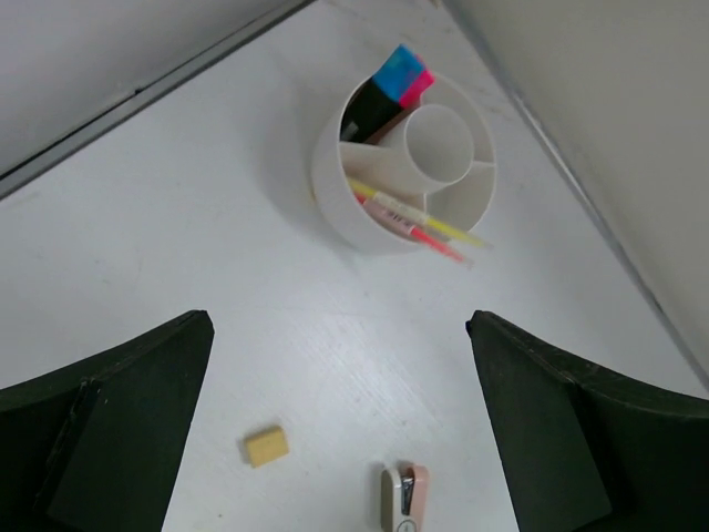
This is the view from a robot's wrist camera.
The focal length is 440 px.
Is the tan eraser beyond where the jaws end up after a 8 cm advance along their pointing direction? Answer yes or no. -> No
By how much, and which way, is the tan eraser off to the side of the gripper? Report lengths in cm. -> Left 7.0 cm
